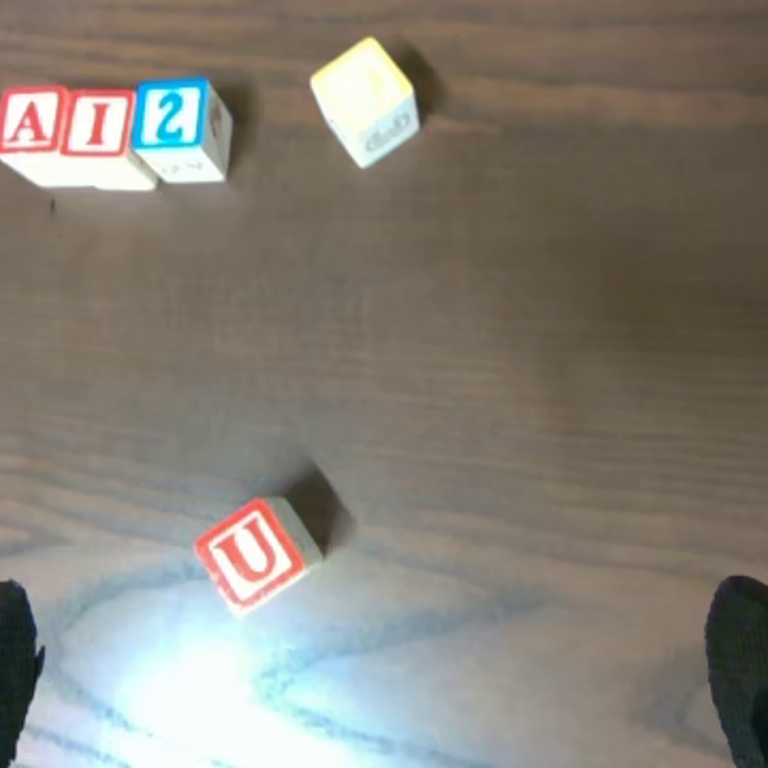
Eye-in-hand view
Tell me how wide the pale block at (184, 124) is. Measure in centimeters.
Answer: Roughly 3.9 cm
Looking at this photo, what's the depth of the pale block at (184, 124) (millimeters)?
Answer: Roughly 269 mm
